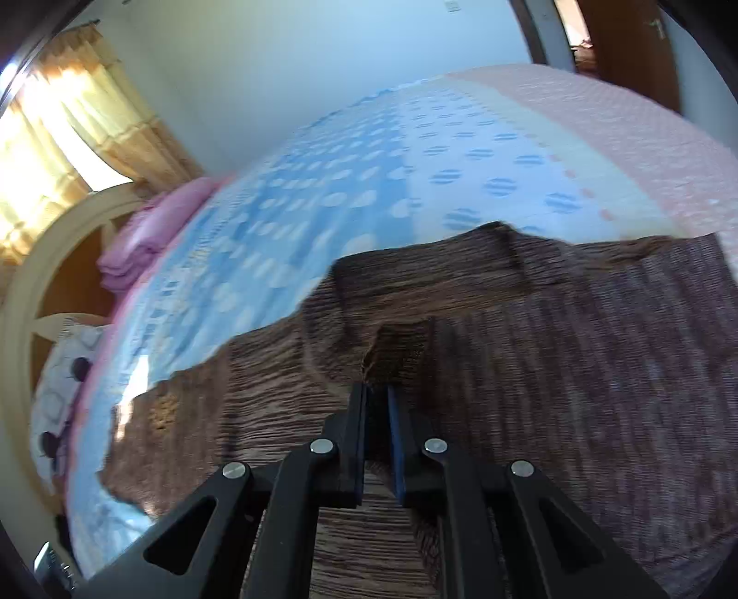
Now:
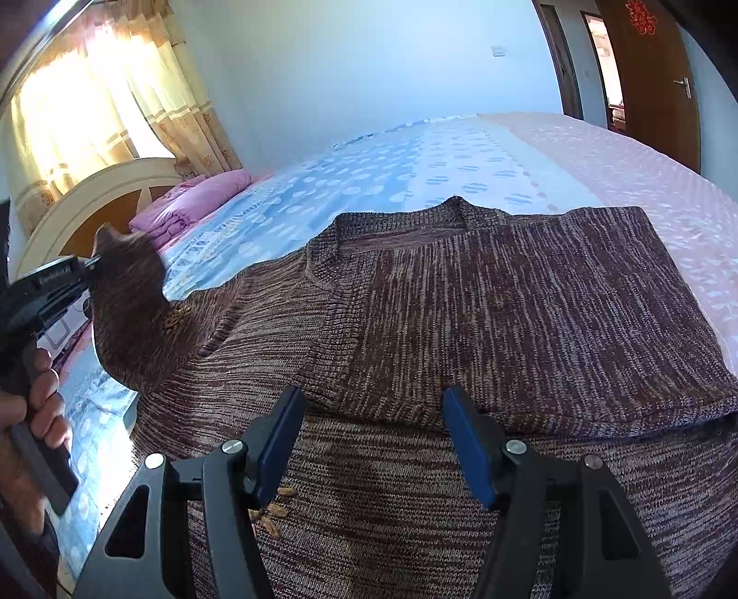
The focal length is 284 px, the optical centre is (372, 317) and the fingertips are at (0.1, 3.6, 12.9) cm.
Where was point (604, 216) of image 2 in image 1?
[690, 256]
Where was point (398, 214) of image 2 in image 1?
[416, 249]
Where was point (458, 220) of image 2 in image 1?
[508, 260]
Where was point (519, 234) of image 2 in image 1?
[602, 294]
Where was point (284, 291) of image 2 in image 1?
[286, 397]
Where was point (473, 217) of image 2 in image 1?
[532, 260]
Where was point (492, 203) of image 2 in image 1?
[535, 216]
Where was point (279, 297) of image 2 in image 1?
[282, 408]
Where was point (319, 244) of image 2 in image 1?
[315, 311]
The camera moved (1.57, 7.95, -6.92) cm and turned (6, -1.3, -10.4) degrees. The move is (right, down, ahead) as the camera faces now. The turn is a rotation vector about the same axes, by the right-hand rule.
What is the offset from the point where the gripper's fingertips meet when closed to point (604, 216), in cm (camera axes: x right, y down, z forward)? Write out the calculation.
Same point in image 1: (690, 256)
Lens distortion: too large to triangulate
Depth ≈ 14.5 cm
Right of the camera ≈ 17.0 cm
Down from the camera ≈ -7.4 cm
From the fingertips = (right, down, depth) - fingertips = (17.0, -7.4, 14.5) - (0.1, 3.6, 12.9) = (16.9, -11.0, 1.6) cm
If I closed now, would that point be between the fingertips? no
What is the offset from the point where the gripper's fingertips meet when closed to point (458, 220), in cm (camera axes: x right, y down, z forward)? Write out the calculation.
Same point in image 1: (508, 260)
Lens distortion: large, but it has little effect on this depth
With the camera's turn undone = (508, 260) rotated by (-6, 1.3, 10.4) degrees = (520, 316)
Parallax in y = 316 - 220 = 96 px
Pixels from centre = 316 - 317 = -1 px
Depth = (focal length × move down - pixels from centre × move ahead) / parallax = (284 × 7.95 - (-1) × (-6.92)) / 96 = (2257.8 - 6.92) / 96 = 2250.88 / 96 = 23.4 cm
Right of the camera ≈ 7.7 cm
Down from the camera ≈ -8.6 cm
From the fingertips = (right, down, depth) - fingertips = (7.7, -8.6, 23.4) - (0.1, 3.6, 12.9) = (7.6, -12.2, 10.5) cm
If I closed now, would that point be between the fingertips? no
